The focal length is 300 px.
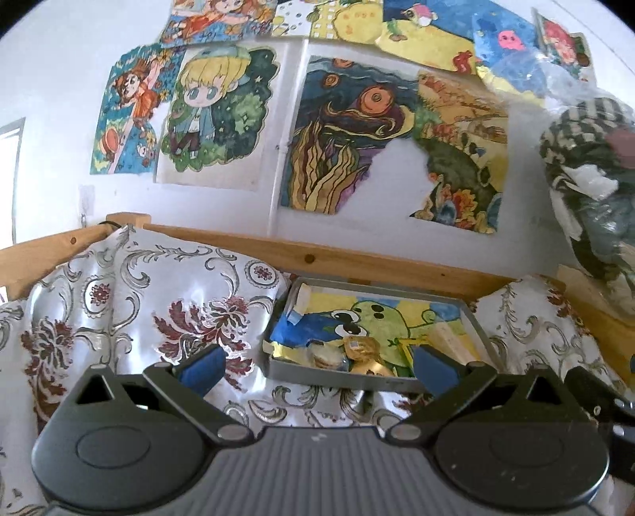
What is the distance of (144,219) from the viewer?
573mm

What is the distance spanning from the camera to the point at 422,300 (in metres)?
0.587

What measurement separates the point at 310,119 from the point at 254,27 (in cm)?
29.2

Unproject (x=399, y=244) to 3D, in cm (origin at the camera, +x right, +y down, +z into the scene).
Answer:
(18.0, -7.2, 64.6)

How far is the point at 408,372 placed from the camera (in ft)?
1.351

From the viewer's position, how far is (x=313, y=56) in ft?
1.753

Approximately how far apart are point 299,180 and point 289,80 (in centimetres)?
24.0

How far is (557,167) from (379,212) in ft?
1.366

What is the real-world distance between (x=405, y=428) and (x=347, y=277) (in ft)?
1.758

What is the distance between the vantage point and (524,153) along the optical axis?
1.904 feet

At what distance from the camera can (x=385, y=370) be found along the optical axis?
387 millimetres

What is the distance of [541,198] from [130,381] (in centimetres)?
88.0

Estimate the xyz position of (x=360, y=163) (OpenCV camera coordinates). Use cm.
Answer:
(8.8, -24.3, 60.2)

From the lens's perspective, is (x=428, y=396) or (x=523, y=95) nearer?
(x=428, y=396)

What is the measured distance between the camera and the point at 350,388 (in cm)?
37.7

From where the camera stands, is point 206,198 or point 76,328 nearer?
point 76,328

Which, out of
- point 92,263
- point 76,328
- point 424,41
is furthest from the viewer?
point 424,41

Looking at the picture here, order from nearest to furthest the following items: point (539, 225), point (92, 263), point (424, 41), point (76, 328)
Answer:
1. point (76, 328)
2. point (92, 263)
3. point (424, 41)
4. point (539, 225)

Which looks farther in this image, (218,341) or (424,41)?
(424,41)

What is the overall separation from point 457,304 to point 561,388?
556 millimetres

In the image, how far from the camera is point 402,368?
0.419m

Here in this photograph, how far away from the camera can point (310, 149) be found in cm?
59.1

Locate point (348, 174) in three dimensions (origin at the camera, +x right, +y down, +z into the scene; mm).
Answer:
(62, -219, 607)
